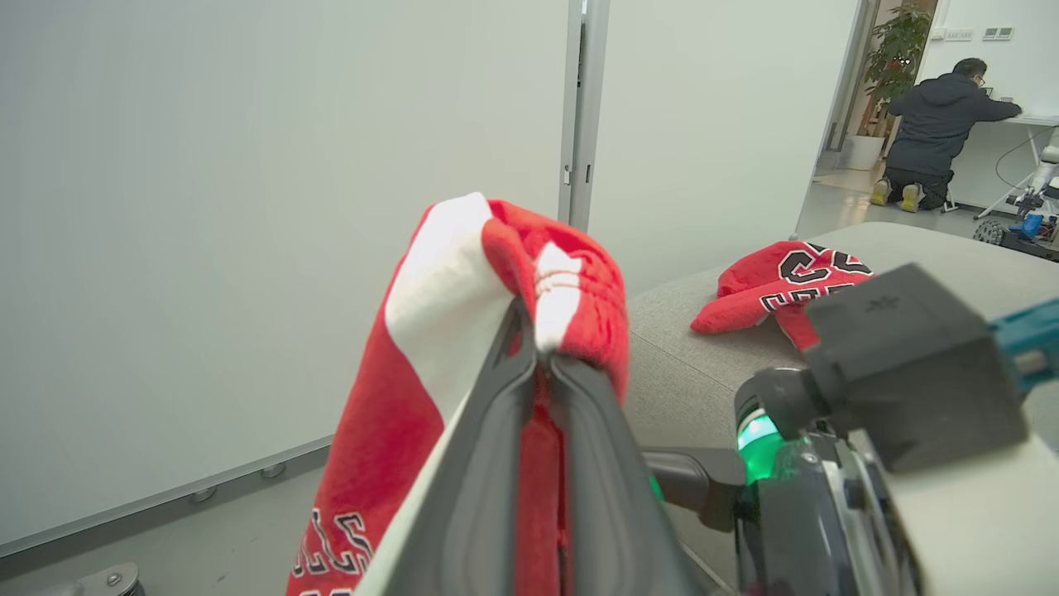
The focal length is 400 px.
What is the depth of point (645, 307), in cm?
57.2
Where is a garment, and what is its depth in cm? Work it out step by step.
Position in the image: (946, 104)
Edges: (913, 87), (962, 147)
Apparent size = √((962 − 913)² + (147 − 87)²) = 77 px
True size ≈ 52.9 cm
Depth = focal length × true size ÷ apparent size = 400 × 52.9 ÷ 77 = 274.8 cm
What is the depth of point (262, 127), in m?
0.470
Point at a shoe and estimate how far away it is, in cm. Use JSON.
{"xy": [913, 195], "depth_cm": 302.5}
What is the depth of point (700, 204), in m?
1.023
